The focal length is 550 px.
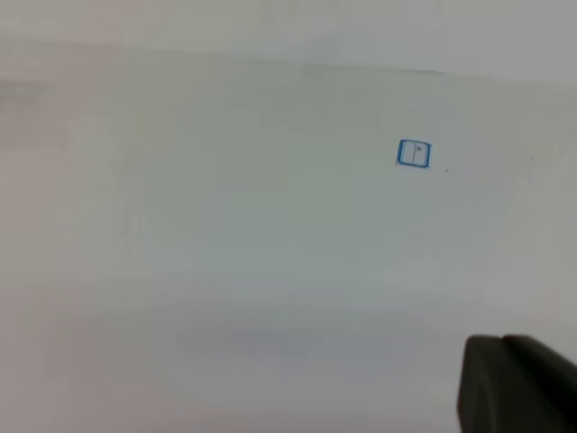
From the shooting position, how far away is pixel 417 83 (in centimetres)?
54.8

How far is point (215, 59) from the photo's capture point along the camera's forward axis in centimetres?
54.1

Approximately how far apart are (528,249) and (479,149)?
0.399 feet

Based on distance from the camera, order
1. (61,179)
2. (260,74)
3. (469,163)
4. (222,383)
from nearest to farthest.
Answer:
(222,383), (61,179), (469,163), (260,74)

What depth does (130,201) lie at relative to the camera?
0.364m

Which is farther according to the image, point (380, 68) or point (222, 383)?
point (380, 68)

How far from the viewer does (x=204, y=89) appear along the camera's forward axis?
492 millimetres

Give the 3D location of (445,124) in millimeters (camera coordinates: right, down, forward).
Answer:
(149, -96, 491)

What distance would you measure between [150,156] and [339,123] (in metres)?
0.167

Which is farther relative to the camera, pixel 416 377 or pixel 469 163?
pixel 469 163

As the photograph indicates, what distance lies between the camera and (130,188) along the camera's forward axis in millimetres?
374

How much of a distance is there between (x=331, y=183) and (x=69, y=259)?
0.188m

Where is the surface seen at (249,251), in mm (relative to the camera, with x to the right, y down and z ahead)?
(-18, 12, 340)

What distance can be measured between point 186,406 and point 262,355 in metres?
0.046

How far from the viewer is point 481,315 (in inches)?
12.80

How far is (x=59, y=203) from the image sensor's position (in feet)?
1.163

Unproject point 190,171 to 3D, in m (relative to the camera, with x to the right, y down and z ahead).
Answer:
(-0.064, -0.044, 0.396)

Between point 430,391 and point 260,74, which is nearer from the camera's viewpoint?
point 430,391

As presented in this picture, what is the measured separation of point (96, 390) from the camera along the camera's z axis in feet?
0.843

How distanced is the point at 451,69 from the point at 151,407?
45.9 cm

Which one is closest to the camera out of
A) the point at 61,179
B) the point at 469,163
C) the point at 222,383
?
the point at 222,383

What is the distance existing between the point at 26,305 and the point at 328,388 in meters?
0.163

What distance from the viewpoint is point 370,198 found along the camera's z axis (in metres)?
0.397
